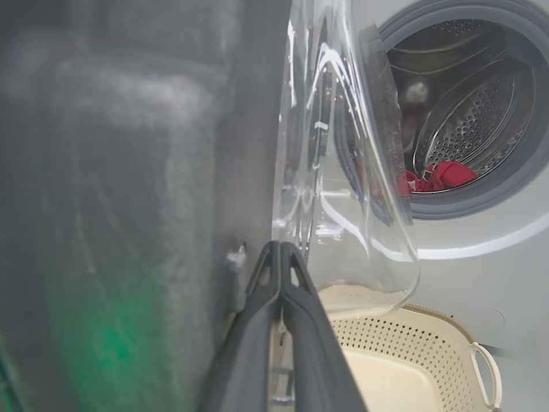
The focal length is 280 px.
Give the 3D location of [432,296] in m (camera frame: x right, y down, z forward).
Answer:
(0.309, 0.177, 0.531)

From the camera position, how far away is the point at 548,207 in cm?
39.9

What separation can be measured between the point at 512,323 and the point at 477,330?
0.210ft

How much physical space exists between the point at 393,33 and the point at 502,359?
0.694 metres

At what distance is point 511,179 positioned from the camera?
1.345 ft

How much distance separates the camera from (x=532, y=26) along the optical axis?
32.1 cm

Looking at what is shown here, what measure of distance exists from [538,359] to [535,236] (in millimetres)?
413

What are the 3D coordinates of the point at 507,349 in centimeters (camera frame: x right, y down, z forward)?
(53.5, 32.8, 60.3)

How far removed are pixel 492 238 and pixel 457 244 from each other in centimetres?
5.3

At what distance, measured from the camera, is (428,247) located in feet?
1.582

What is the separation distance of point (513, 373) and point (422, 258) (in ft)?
1.212

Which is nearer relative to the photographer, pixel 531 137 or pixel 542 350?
pixel 531 137

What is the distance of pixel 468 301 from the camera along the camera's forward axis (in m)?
0.510

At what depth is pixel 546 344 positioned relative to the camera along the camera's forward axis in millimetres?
632

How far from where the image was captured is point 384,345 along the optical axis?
526 millimetres

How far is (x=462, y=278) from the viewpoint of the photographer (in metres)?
0.488

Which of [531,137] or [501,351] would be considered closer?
[531,137]

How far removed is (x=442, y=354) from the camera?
0.444m

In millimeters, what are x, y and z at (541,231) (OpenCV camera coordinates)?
(407, 38, 407)

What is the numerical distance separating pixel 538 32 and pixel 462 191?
0.738 ft
